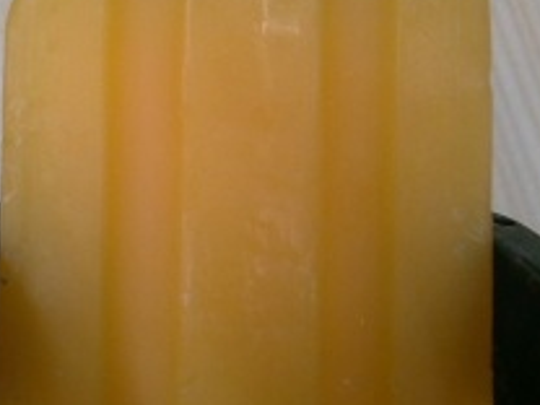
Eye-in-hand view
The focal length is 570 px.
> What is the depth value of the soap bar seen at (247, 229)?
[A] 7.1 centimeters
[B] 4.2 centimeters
A
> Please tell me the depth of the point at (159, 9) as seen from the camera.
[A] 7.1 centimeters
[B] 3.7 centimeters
A
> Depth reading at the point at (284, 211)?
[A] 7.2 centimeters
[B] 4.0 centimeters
A
